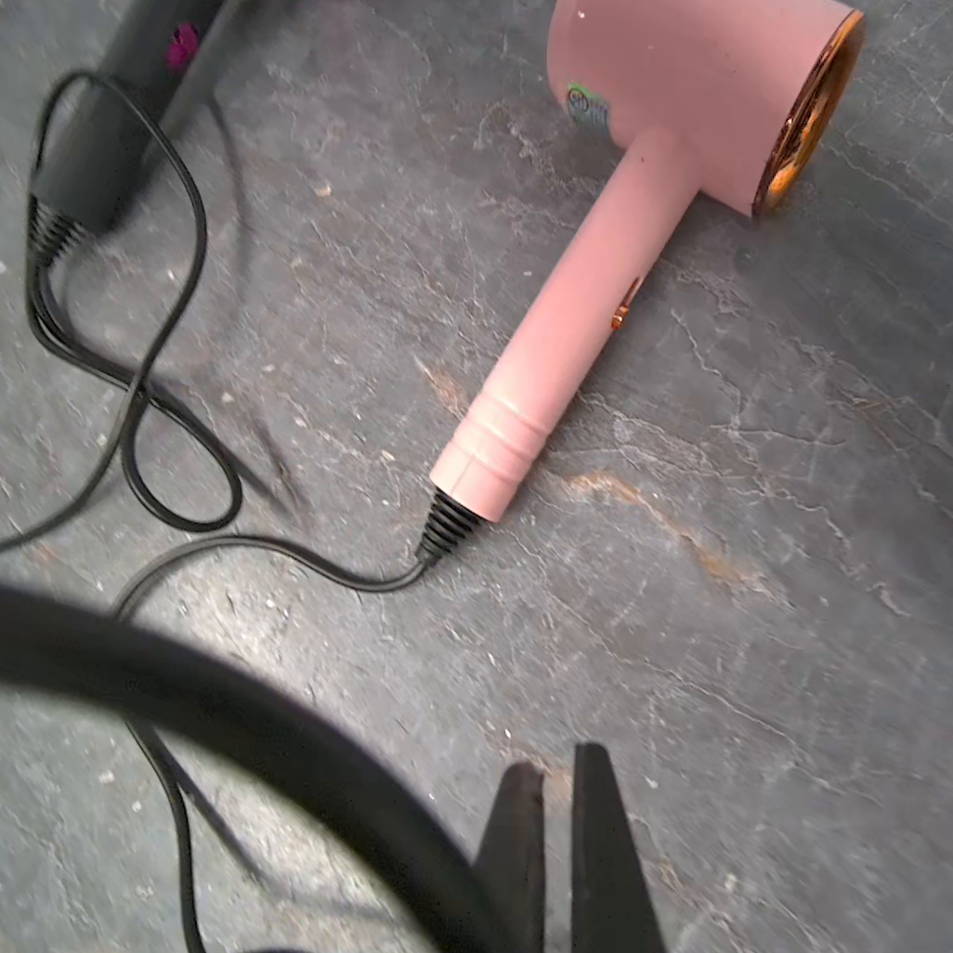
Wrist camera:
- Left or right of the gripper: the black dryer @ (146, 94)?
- Left, I think.
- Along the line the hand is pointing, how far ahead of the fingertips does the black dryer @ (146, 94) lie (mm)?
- 301 millimeters in the pointing direction.
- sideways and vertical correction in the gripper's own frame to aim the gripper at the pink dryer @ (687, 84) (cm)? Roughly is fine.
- It's 5 centimeters right and 10 centimeters up in the gripper's frame.
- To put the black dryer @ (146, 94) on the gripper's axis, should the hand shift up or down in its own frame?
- You'd move up.
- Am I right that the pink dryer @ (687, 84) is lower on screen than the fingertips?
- No.
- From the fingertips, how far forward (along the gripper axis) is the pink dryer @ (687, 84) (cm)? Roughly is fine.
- 21 centimeters ahead.
